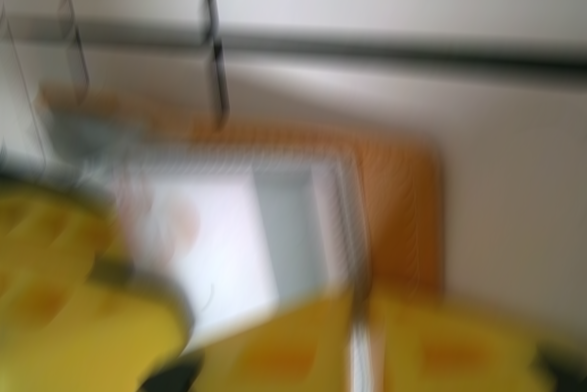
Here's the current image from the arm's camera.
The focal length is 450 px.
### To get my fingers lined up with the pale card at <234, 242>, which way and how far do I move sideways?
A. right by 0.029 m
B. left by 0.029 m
B

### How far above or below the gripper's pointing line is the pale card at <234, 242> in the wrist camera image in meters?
Up by 0.010 m

